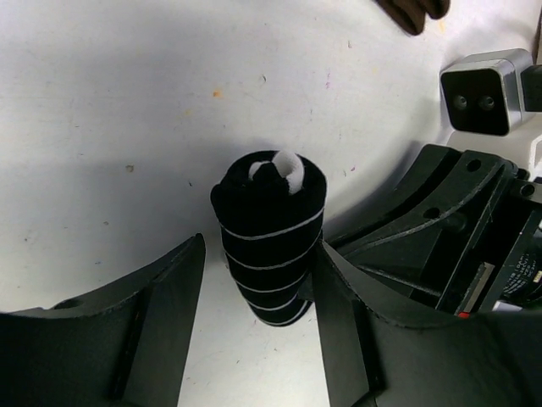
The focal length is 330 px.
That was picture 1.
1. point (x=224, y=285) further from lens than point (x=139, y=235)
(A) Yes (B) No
(A) Yes
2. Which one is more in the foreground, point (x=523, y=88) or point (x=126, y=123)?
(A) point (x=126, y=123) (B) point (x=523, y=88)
(A) point (x=126, y=123)
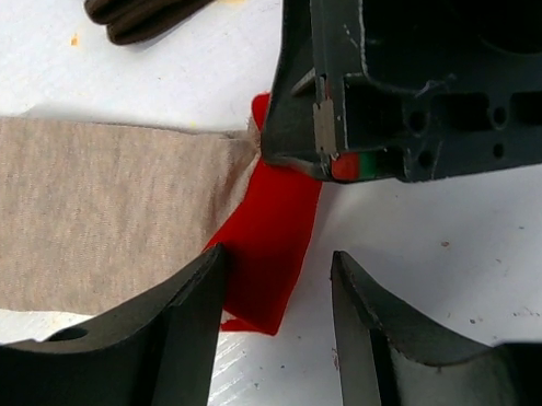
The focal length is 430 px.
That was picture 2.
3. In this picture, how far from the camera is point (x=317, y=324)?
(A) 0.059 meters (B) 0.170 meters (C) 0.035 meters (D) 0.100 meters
(B) 0.170 meters
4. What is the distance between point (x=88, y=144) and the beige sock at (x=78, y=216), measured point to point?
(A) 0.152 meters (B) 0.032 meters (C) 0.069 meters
(B) 0.032 meters
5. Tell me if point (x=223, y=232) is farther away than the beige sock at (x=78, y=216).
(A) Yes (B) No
(B) No
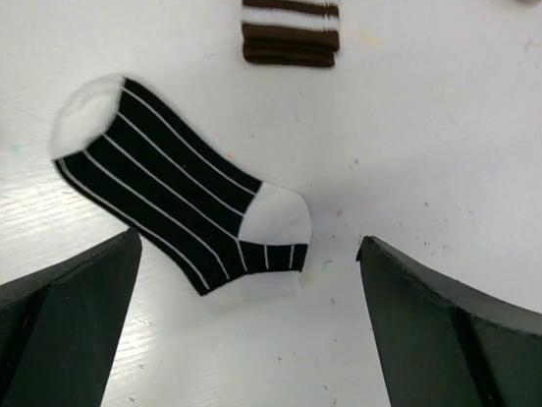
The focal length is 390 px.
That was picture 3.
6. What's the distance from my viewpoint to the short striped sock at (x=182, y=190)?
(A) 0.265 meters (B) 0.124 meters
(A) 0.265 meters
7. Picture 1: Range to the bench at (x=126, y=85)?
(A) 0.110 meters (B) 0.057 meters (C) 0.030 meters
(A) 0.110 meters
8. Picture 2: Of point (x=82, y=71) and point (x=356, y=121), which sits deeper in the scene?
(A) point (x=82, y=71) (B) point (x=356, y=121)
(A) point (x=82, y=71)
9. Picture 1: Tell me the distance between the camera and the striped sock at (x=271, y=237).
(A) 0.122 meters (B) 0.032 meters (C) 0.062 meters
(A) 0.122 meters
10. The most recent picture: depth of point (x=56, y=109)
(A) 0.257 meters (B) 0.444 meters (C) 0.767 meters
(A) 0.257 meters
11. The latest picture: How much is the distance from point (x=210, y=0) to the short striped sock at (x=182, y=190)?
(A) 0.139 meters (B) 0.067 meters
(A) 0.139 meters
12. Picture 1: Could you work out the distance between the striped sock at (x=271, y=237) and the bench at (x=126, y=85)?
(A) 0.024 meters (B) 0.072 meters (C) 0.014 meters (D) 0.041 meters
(B) 0.072 meters
